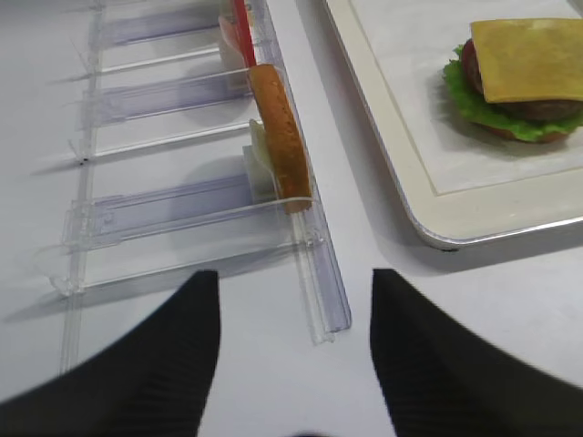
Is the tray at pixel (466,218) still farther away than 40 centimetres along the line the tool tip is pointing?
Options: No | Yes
No
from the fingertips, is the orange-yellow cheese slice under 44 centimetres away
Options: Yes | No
Yes
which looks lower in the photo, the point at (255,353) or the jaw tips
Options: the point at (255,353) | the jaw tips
the point at (255,353)
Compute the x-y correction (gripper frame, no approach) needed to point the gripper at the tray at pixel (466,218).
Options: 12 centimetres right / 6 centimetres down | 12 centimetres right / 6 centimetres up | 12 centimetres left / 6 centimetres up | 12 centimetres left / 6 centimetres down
12 centimetres right / 6 centimetres down
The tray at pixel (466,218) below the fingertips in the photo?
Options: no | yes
no
